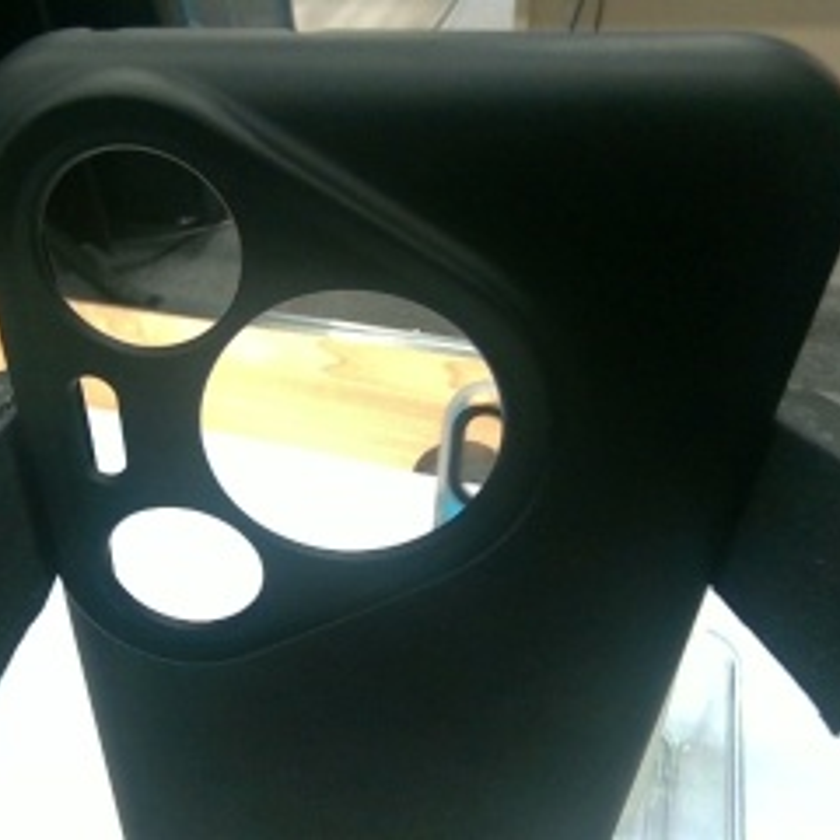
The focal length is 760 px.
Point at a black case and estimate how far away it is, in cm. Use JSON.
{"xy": [579, 187], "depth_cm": 6.5}
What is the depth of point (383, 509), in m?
0.353
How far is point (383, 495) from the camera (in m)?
0.358
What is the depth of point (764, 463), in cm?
7.9
